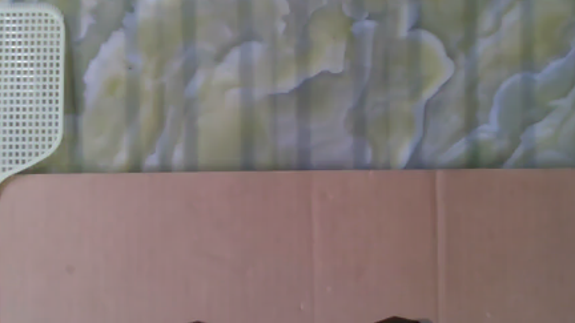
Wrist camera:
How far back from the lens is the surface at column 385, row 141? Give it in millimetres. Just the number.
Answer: 421
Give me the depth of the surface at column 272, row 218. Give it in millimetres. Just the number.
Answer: 417
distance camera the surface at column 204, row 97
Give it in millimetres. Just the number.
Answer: 423
